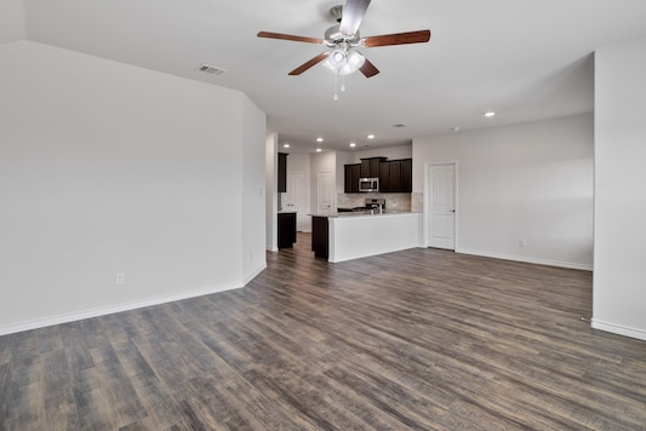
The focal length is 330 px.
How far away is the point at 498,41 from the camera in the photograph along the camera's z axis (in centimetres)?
288

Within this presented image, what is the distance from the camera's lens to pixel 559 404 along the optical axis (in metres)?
2.00

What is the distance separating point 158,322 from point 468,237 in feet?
20.3

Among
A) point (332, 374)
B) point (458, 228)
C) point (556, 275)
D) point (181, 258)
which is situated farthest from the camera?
point (458, 228)

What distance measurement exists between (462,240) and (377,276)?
3.07m

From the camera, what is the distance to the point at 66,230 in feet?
11.3

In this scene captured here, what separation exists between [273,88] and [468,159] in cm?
473

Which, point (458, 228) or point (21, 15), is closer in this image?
point (21, 15)

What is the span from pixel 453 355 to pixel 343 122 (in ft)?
15.5

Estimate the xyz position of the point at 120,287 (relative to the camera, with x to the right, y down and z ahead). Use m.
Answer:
(-2.22, 0.79, 3.78)

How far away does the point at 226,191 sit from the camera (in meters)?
4.49

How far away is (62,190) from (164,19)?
202 centimetres

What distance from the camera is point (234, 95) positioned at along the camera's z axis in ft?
14.6

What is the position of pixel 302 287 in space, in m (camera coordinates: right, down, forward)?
(-0.27, 1.01, 4.67)

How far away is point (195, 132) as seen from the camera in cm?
419

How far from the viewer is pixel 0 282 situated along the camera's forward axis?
3.18 meters

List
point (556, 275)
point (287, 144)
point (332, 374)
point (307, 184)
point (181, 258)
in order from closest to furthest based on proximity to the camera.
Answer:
point (332, 374)
point (181, 258)
point (556, 275)
point (287, 144)
point (307, 184)

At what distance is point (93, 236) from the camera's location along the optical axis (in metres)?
3.59

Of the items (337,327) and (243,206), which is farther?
(243,206)

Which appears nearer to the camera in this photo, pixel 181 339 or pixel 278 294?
pixel 181 339

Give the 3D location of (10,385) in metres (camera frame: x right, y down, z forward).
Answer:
(-2.12, 1.15, 2.40)

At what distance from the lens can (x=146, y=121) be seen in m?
3.85

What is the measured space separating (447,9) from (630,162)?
7.17 ft
